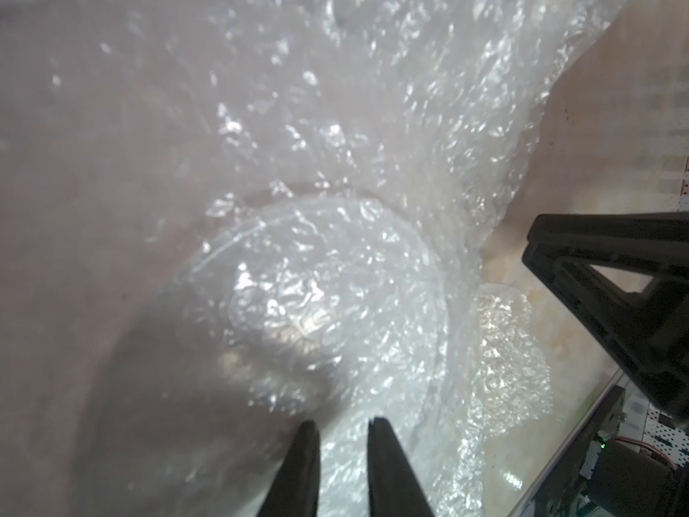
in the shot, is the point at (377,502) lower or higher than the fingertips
Lower
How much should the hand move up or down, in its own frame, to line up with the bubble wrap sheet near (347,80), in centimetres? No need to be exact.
Up 8cm
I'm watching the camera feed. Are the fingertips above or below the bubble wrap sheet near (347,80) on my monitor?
Below
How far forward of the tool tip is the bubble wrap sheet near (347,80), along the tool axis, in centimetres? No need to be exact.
Around 3cm
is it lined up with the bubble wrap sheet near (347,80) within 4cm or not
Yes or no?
No
